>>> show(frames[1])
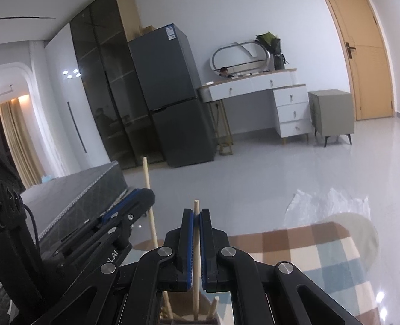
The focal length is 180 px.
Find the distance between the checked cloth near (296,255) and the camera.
That's 0.32 m.

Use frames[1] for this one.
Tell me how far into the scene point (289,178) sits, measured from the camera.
It's 1.20 m away.

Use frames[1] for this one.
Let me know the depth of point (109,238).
The camera is 0.10 m from point (109,238).

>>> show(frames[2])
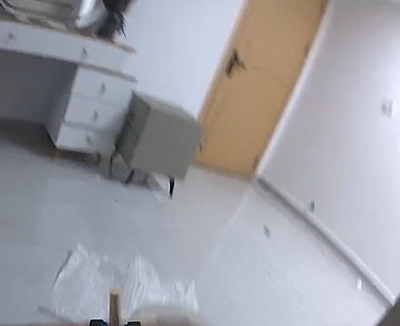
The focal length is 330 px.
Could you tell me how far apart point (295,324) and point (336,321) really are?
My estimate is 0.39 m.

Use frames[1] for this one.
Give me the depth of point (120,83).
The camera is 1.73 m from point (120,83).

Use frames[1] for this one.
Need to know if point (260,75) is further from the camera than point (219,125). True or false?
False

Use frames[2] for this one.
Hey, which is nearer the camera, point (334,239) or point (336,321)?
Going with point (336,321).

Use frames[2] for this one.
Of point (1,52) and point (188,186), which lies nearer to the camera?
Point (1,52), I think.

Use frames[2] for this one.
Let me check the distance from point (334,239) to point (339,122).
1.02 m or so.

